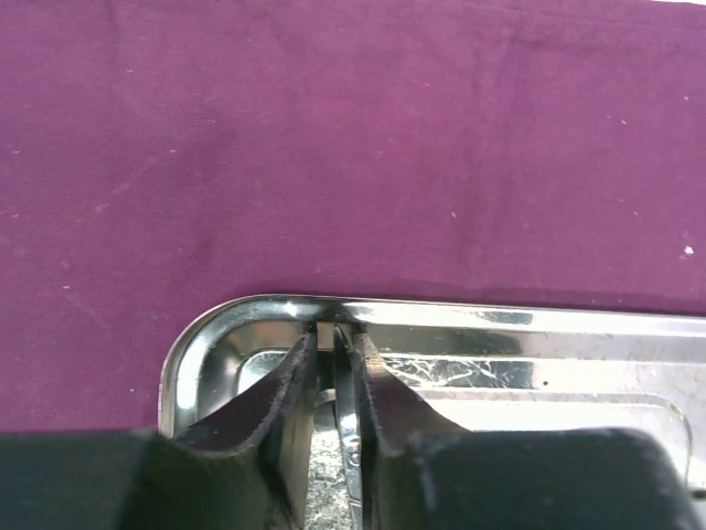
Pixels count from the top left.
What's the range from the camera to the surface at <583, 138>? 6.0 inches
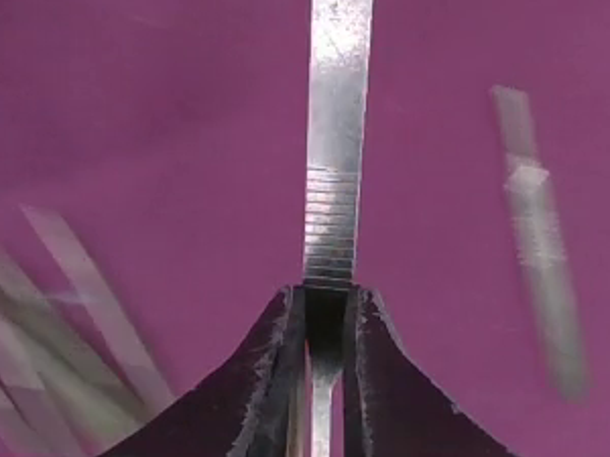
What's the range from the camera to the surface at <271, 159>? 8.3 inches
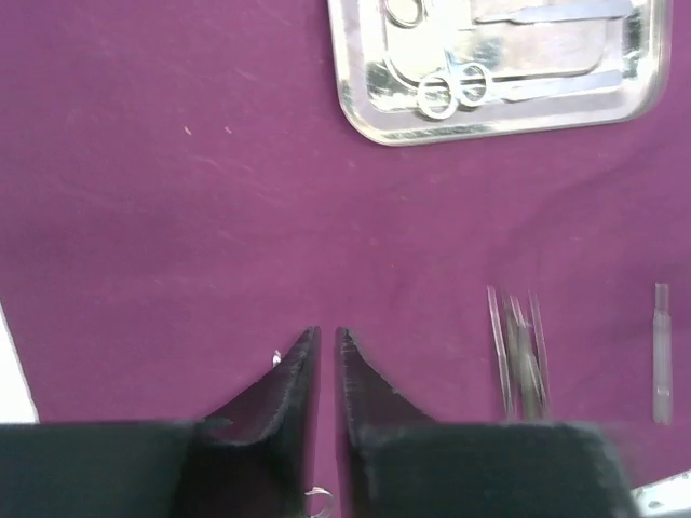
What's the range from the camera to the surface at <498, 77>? 11.1 inches
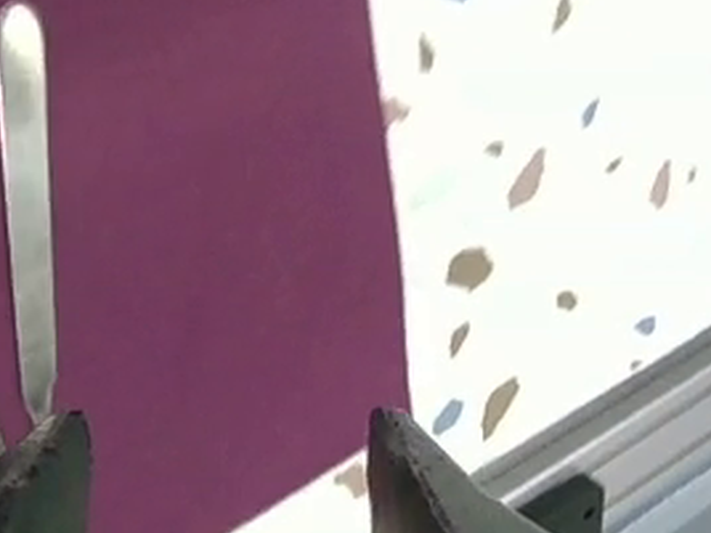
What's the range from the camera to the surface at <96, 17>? 8.7 inches
